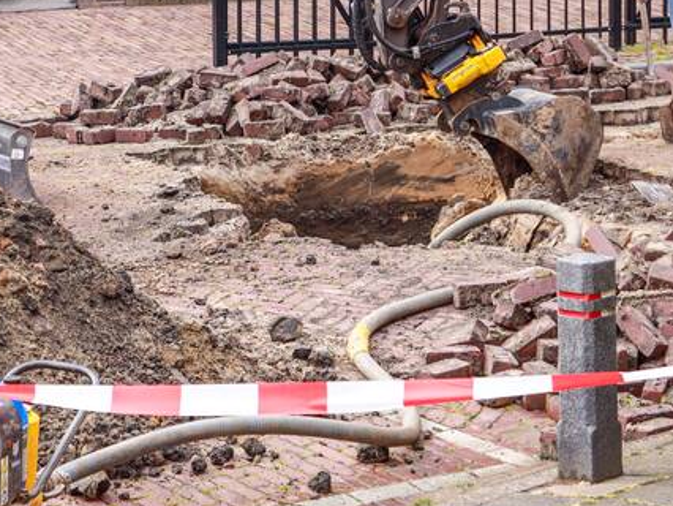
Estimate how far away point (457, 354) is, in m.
7.625
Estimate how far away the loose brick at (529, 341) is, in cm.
775.0
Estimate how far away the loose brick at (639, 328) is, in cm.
752.3
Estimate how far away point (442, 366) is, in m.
7.523
